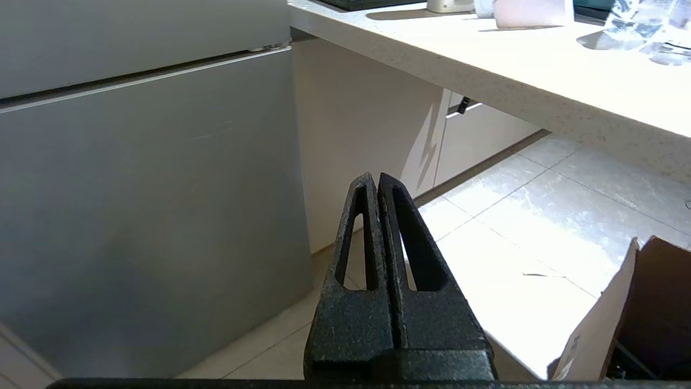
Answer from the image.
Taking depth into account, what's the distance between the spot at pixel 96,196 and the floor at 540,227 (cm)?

The direct distance between the spot at pixel 96,196 and the floor at 540,227 works out to 151.0 centimeters.

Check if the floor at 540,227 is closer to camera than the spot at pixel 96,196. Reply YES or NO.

NO

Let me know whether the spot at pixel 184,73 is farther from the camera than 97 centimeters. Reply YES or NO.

NO

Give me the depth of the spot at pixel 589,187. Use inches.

The depth of the spot at pixel 589,187 is 65.5 inches.

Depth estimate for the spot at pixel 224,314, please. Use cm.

The spot at pixel 224,314 is at a depth of 91.0 centimeters.

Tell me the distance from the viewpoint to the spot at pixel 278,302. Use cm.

The camera is separated from the spot at pixel 278,302 by 104.1 centimeters.

